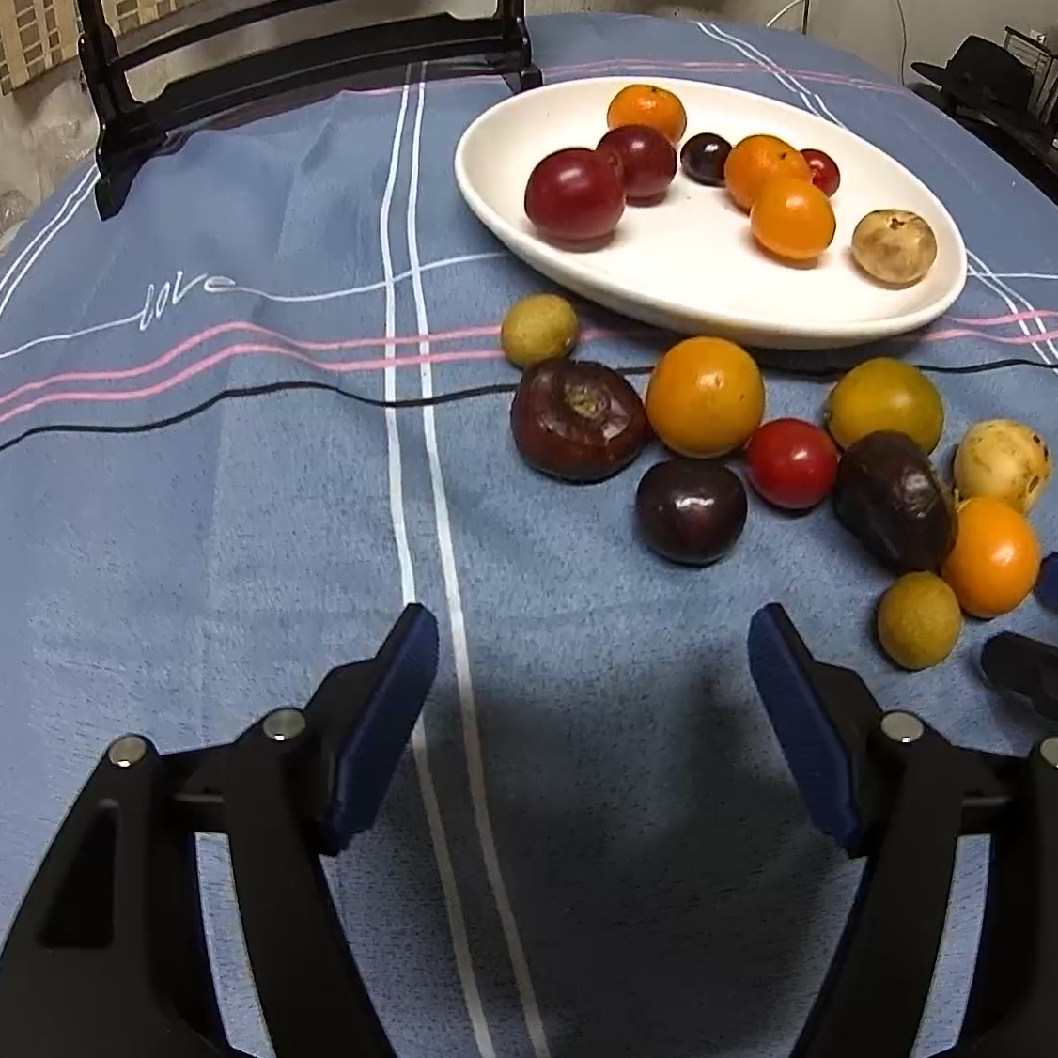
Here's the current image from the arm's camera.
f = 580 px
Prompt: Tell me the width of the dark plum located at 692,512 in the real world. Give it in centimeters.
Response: I'd put it at 3.1 centimeters.

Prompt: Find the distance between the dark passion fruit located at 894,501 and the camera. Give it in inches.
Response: It's 5.3 inches away.

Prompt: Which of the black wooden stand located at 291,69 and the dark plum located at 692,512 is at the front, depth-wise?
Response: The dark plum, I think.

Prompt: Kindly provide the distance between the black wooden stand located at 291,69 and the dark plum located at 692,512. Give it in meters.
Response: Best guess: 0.450 meters.

